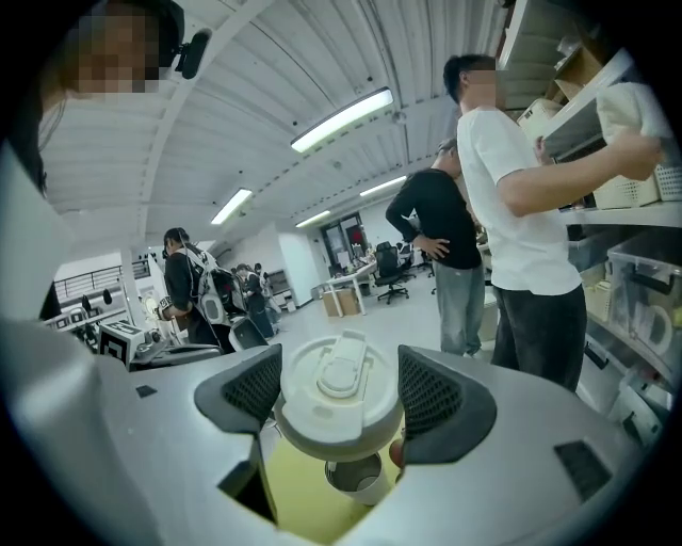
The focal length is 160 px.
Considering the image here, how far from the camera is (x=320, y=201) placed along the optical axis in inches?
176.51

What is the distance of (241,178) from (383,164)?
9.922 ft

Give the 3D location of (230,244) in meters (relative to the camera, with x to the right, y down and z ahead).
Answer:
(-3.784, -0.803, 4.778)

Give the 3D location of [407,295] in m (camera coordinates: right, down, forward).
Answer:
(1.294, 0.544, 2.991)

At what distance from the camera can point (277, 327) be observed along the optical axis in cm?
318.2

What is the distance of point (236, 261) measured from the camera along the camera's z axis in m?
4.78

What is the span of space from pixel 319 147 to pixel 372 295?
3.23 metres

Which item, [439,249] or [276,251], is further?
[276,251]

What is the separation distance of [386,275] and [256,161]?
3.13 metres

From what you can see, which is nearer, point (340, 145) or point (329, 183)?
point (340, 145)

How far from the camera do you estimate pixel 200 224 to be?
2908mm

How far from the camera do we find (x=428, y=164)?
334.0 centimetres

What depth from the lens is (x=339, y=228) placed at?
524.6 cm

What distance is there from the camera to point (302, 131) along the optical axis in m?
1.73

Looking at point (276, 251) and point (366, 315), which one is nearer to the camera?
point (366, 315)

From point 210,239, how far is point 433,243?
17.681ft

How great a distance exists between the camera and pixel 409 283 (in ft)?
12.88

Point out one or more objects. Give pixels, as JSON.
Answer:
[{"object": "white lid", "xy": [338, 396]}, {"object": "metal bottle", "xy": [358, 478]}]
